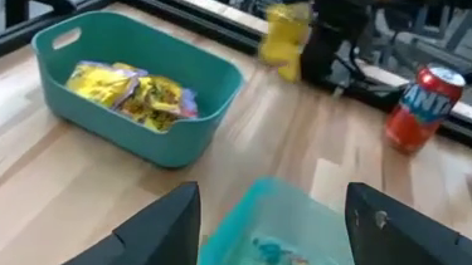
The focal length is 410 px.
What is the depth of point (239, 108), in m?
0.568
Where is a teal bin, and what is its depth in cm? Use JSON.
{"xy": [96, 37], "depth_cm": 50.2}
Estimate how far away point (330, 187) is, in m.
0.489
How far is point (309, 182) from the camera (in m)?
0.483
